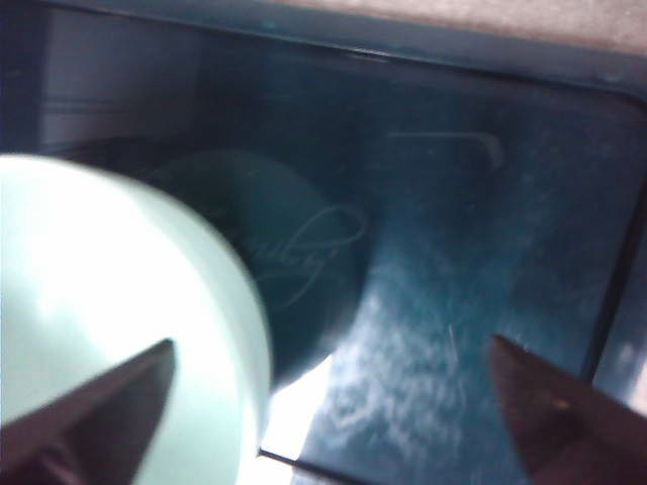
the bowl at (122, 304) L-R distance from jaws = left by 7.4cm
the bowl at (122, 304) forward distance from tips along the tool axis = 3.8cm
